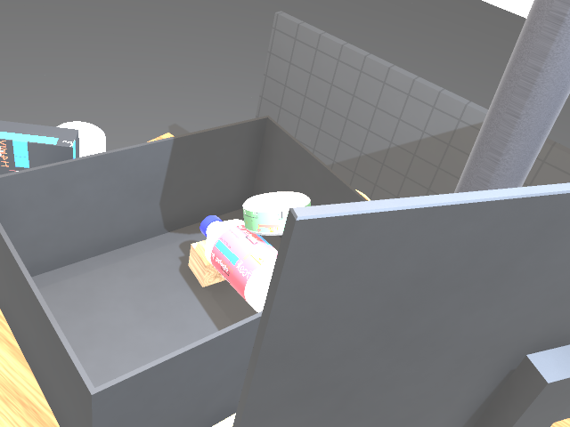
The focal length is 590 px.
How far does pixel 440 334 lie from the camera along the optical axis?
1.211 feet

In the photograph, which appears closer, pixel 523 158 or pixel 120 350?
pixel 523 158

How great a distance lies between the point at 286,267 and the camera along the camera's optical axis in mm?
269

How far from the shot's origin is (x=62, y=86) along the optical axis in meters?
2.52

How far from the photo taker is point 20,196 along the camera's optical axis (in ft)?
2.19

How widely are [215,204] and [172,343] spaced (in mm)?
251

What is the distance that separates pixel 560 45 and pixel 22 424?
61.2cm

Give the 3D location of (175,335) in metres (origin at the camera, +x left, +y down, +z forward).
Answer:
(0.135, 0.152, 0.727)

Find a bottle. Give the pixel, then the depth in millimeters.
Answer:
[240,258], 698 millimeters

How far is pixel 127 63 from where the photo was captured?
9.145 feet

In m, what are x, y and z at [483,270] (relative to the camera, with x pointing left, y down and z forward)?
(-0.113, 0.033, 0.335)

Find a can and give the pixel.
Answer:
(271, 211)

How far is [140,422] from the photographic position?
0.54 m

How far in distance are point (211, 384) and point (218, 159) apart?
1.166 ft

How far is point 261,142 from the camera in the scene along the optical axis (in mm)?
873

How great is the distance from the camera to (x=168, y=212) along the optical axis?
0.84m

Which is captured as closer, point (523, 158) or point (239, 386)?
point (523, 158)

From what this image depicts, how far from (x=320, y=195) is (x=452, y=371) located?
41.9cm
